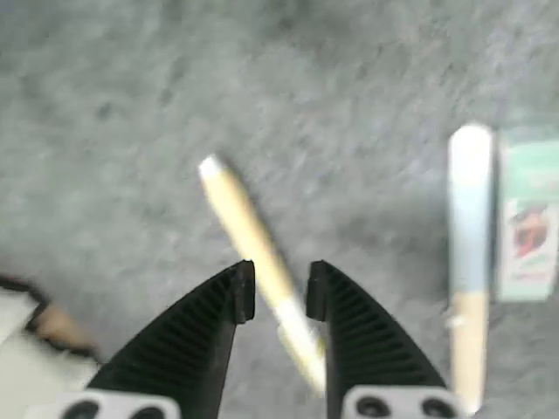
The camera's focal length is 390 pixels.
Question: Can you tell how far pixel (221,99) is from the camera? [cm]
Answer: 13.3 centimeters.

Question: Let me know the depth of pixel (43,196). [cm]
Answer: 16.9 centimeters.

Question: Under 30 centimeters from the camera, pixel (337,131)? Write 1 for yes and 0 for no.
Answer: 1

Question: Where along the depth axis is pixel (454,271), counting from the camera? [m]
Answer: 0.150 meters.

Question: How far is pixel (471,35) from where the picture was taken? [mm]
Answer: 110 millimeters.

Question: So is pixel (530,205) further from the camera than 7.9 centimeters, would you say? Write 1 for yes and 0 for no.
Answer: 1

